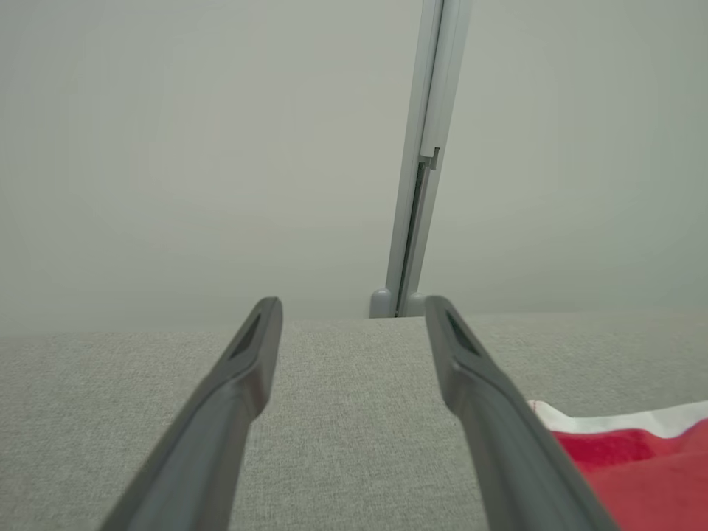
(1) If I'm looking through this camera, how far away is the spot at pixel x=493, y=53?
Solution: 21.2 inches
(2) Let me know the depth of the spot at pixel x=245, y=147.
Solution: 21.9 inches
(3) i need the depth for the spot at pixel x=176, y=125
Solution: 20.8 inches
(4) For my depth test, please say which of the spot at pixel x=245, y=400 and the spot at pixel x=498, y=245 is the farther object.
Solution: The spot at pixel x=498, y=245
(5) Tell me how far into the scene the spot at pixel x=86, y=335 sits, measured from the camera.
Solution: 12.8 inches
(6) Camera-to-spot at pixel x=405, y=254 range?
Solution: 26.8 inches
(7) What is the Euclidean distance between the spot at pixel x=498, y=245 and the spot at pixel x=86, y=335?
Solution: 25.0 inches
